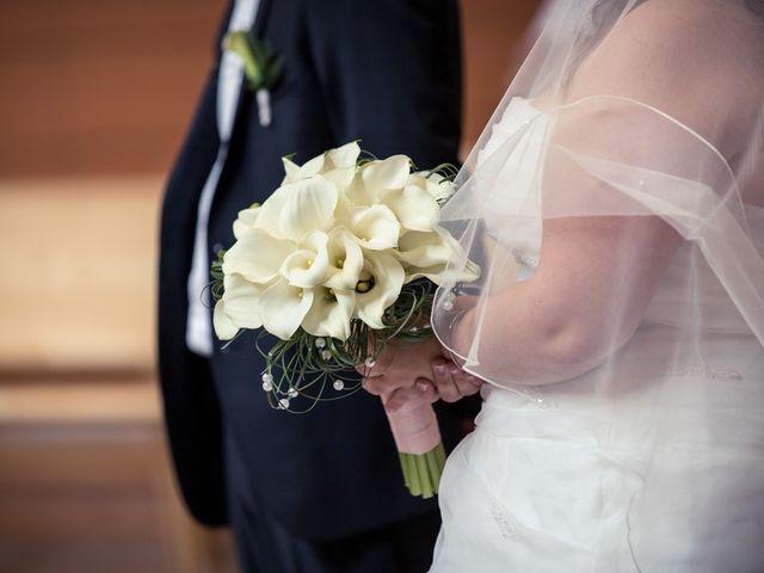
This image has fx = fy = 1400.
distance from camera to the white calla lily at pixel (377, 287) (m): 1.23
the pin on boutonniere at pixel (257, 68) observed depth (m): 1.70
the bridal bouquet at pixel (342, 283) depth (from camera) (m): 1.21
true distance the white calla lily at pixel (377, 287) to the bridal bouquet at pixel (342, 283) (m): 0.04
pixel (556, 331) camera distance (m): 1.20
camera range to pixel (573, 472) (m): 1.21
pixel (252, 152) camera distance (m): 1.74
distance between pixel (252, 152) and the pin on boutonniere at pixel (257, 68) (m): 0.10
